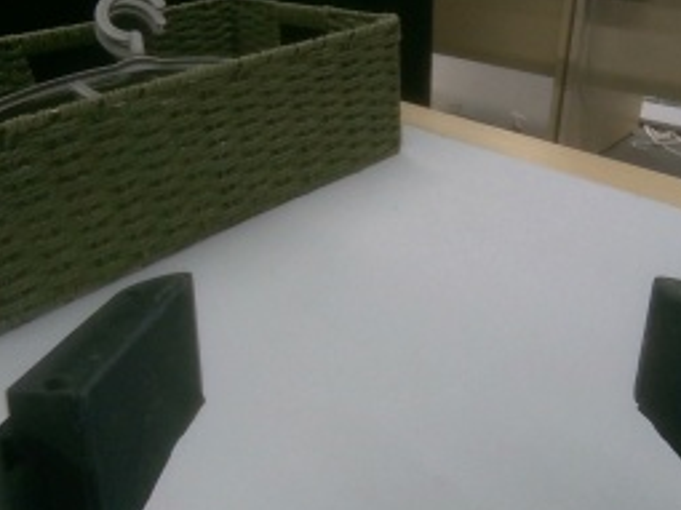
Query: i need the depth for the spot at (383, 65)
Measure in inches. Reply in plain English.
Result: It's roughly 19.5 in from the lens.
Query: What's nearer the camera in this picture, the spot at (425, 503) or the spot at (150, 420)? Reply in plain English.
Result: That's the spot at (150, 420).
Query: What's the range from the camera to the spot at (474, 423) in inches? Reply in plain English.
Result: Its depth is about 10.8 in.
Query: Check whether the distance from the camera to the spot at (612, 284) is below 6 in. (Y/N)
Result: N.
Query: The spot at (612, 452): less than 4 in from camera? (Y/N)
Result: N.
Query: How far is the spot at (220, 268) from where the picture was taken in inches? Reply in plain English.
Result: It's about 15.9 in away.
